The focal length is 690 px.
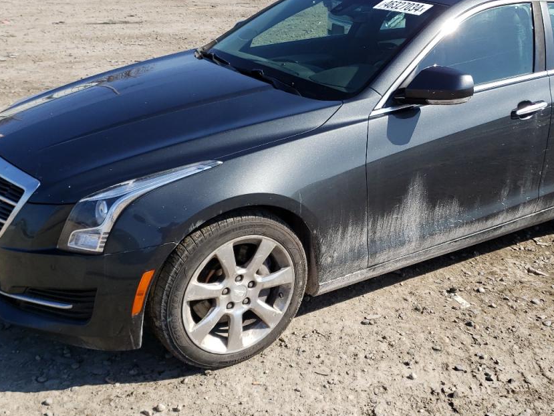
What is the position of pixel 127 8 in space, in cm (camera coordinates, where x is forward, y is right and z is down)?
(1677, -361, -484)

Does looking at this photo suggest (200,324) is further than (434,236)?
No

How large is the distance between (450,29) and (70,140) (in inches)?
81.8

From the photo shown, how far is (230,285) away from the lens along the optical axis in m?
3.16

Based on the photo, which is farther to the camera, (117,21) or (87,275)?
(117,21)

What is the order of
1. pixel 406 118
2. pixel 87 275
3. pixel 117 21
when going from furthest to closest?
pixel 117 21 > pixel 406 118 > pixel 87 275

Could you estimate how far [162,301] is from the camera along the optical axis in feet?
9.91

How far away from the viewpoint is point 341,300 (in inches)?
155

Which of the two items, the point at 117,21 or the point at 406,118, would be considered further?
the point at 117,21

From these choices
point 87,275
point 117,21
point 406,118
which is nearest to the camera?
point 87,275

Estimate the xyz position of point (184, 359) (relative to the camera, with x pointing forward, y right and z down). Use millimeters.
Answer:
(3177, -414, 682)

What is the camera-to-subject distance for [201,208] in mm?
2944

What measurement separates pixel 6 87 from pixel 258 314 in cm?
644

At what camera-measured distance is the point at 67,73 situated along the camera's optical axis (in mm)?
9307

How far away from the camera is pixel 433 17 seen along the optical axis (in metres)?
3.73

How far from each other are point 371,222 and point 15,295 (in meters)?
1.70

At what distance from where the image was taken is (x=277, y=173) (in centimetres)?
313

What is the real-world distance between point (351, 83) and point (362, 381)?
1494 millimetres

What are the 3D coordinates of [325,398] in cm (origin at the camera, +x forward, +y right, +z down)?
(314, 22, 86)

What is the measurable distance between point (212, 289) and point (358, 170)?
0.91 meters

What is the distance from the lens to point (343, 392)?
3172 millimetres

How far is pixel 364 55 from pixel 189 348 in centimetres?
180

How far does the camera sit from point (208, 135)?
319cm
